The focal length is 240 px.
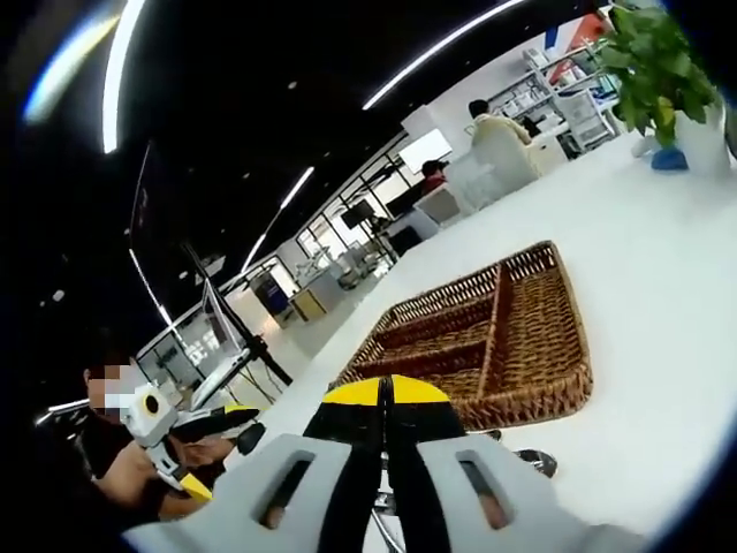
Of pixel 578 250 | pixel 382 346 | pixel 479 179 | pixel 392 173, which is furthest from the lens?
pixel 392 173

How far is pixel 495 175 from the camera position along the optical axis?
0.975 meters

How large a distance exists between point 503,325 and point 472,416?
12.7 centimetres

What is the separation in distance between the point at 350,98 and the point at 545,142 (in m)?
2.830

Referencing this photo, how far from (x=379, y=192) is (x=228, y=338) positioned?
5.257 metres

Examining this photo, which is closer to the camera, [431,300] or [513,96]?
[431,300]

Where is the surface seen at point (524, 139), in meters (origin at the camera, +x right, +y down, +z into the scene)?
(1.394, -1.273, 1.838)

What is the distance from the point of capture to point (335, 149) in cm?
426.1

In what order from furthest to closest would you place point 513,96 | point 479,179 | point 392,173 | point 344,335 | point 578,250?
point 392,173
point 513,96
point 479,179
point 344,335
point 578,250

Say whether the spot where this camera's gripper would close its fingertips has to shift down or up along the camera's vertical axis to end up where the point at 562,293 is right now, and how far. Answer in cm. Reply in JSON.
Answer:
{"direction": "up", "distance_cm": 2.5}

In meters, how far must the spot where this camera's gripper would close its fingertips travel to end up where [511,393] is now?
0.101

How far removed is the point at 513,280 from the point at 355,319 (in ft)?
1.790

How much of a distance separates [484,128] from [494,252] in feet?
5.722

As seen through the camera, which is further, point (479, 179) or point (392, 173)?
point (392, 173)

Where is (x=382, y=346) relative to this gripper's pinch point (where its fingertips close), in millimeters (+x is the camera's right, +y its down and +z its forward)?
(-10, 90, 321)

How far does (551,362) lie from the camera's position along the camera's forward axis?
19.2 cm

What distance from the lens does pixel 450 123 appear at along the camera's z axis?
13.420 ft

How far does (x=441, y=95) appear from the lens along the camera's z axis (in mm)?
3948

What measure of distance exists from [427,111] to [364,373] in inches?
206.90

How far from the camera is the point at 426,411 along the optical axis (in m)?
0.081

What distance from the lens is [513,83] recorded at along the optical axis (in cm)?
305.3

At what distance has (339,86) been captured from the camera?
2.684 meters

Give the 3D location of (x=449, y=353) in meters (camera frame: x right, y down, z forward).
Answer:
(0.081, 0.100, 0.273)

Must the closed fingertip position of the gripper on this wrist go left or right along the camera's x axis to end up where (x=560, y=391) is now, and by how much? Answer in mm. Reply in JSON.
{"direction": "right", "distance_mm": 121}

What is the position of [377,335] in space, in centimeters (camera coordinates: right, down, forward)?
(-0.9, 12.4, 44.8)

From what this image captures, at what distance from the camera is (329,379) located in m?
0.509
